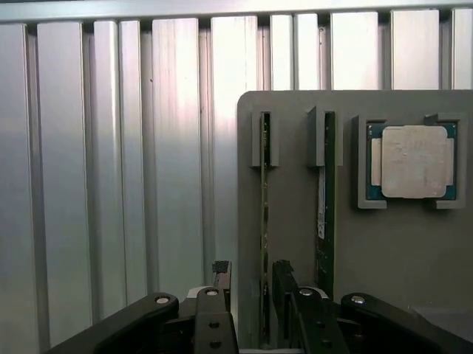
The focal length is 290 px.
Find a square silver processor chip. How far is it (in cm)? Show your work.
Location: (416, 151)
Endpoints: (416, 125), (416, 198)
Apparent size = 198 - 125 = 73 px
Real size ≈ 4.3 cm
Distance from the camera = focal length × real size / apparent size = 290 × 4.3 / 73 = 17.1 cm
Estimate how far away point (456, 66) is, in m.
0.190
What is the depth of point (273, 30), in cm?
19.4
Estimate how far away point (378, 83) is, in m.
0.192
